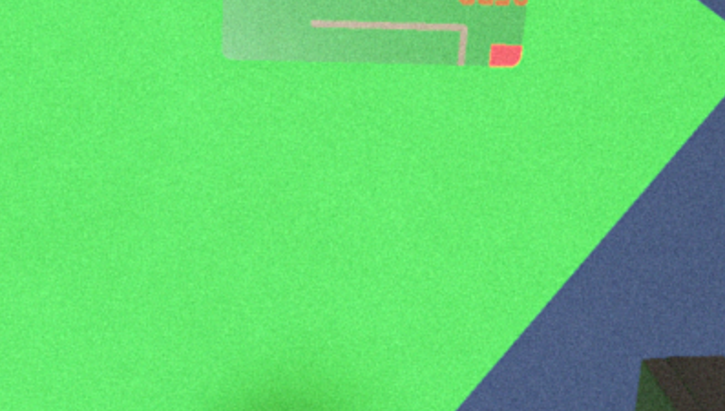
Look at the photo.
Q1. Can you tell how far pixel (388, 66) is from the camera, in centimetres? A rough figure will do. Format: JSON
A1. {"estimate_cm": 36}

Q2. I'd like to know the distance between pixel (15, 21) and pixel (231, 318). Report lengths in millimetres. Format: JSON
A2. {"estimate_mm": 112}

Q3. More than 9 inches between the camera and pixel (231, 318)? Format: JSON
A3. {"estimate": true}

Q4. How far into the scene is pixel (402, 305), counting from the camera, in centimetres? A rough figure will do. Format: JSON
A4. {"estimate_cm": 39}

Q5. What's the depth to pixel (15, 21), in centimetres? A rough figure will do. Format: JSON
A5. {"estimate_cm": 34}

